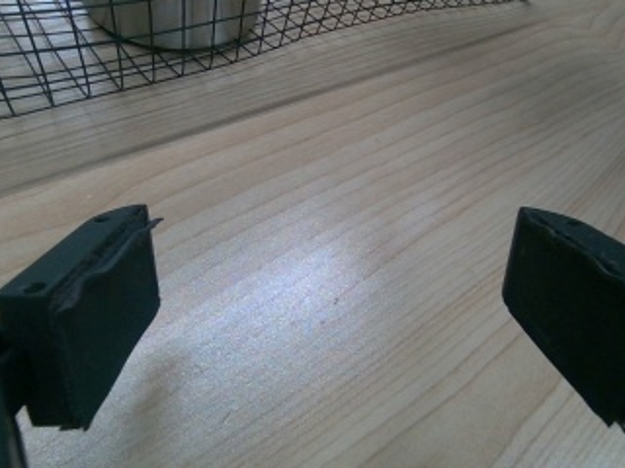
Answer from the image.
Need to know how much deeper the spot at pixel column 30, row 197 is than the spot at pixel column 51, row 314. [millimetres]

79 millimeters.

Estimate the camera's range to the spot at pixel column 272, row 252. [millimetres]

149 millimeters.

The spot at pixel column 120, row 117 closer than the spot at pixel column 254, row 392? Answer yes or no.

No.

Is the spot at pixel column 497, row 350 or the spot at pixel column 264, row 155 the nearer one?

The spot at pixel column 497, row 350.

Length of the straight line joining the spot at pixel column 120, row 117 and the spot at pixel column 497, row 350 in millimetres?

168 millimeters.

